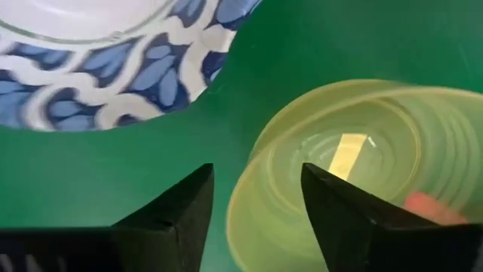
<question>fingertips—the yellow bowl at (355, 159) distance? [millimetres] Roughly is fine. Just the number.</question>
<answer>53</answer>
